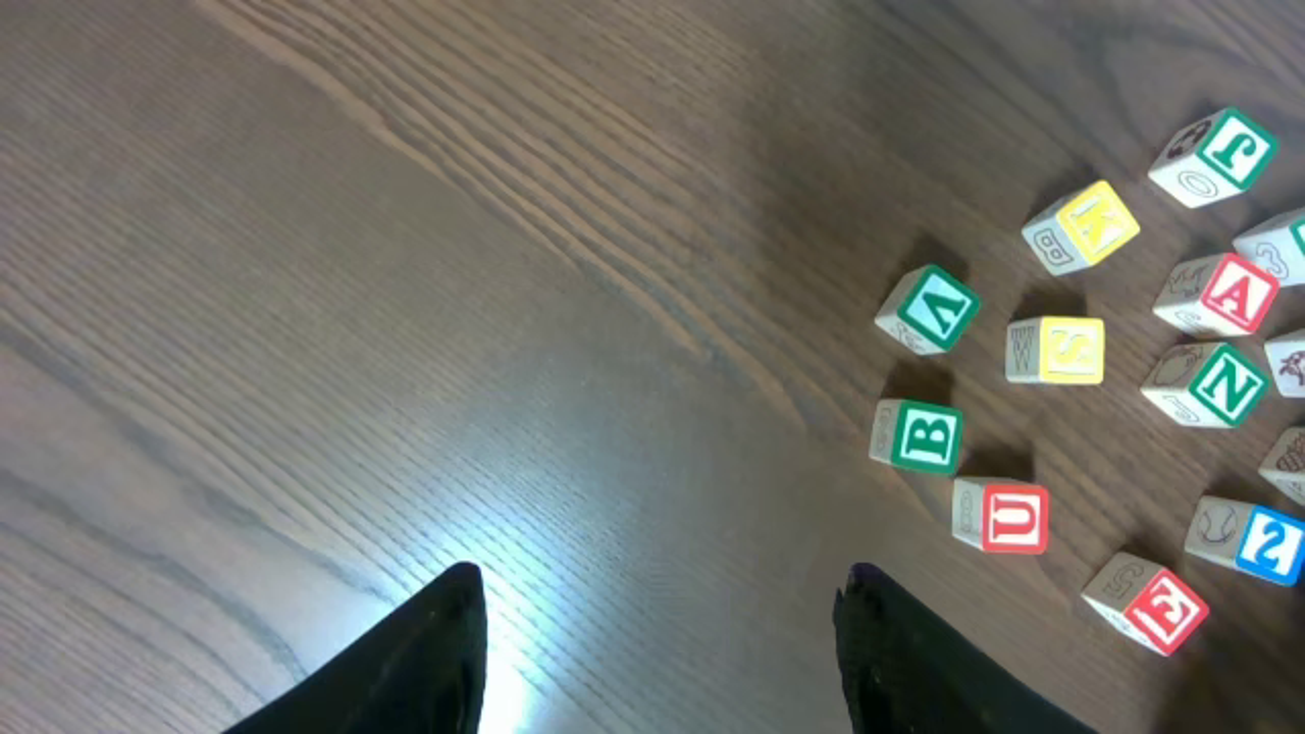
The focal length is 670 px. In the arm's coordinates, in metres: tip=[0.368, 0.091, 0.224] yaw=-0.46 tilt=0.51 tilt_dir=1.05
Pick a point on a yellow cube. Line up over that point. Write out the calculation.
Yellow cube: at (1053, 343)
Going straight down, the gripper lands at: (638, 463)
Error right in the image ≈ 0.189 m
Error up in the image ≈ 0.058 m
Image right, in the arm's axes = (cos(yaw), sin(yaw)) = (cos(-0.46), sin(-0.46)) = (0.896, -0.444)
Image up, in the arm's axes = (-sin(yaw), cos(yaw)) = (0.444, 0.896)
Move = error right × image right + error up × image up = 0.189 × (0.896, -0.444) + 0.058 × (0.444, 0.896) = (0.195, -0.032) m
Goal = tip + move = (0.368, 0.091) + (0.195, -0.032) = (0.563, 0.059) m
Length of the move = √(0.195² + (-0.032)²) = 0.198 m
Lined up before moving (within 0.02 m)? 0.198 ≥ 0.02, so no
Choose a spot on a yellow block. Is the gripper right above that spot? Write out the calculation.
Yellow block: at (1093, 217)
Going straight down, the gripper lands at: (638, 463)
Error right in the image ≈ 0.209 m
Error up in the image ≈ 0.117 m
Image right, in the arm's axes = (cos(yaw), sin(yaw)) = (cos(-0.46), sin(-0.46)) = (0.896, -0.444)
Image up, in the arm's axes = (-sin(yaw), cos(yaw)) = (0.444, 0.896)
Move = error right × image right + error up × image up = 0.209 × (0.896, -0.444) + 0.117 × (0.444, 0.896) = (0.239, 0.012) m
Goal = tip + move = (0.368, 0.091) + (0.239, 0.012) = (0.607, 0.103) m
Length of the move = √(0.239² + 0.012²) = 0.239 m
Lined up (within 0.02 m)? 0.239 ≥ 0.02, so no
